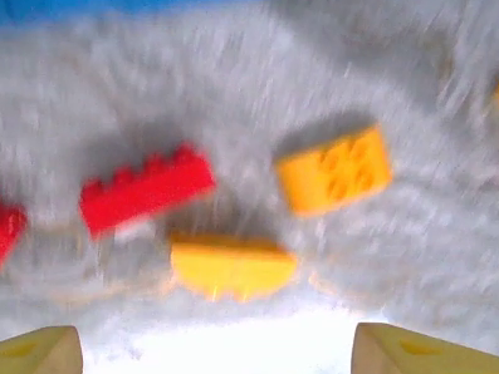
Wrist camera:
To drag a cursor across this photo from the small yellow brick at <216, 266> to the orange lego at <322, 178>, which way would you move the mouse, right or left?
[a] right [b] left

[a]

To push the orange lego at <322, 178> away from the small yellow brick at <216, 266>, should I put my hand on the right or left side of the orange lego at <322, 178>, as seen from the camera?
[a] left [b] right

[a]

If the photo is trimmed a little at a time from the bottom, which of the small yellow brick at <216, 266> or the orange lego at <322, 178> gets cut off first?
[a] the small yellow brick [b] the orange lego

[a]

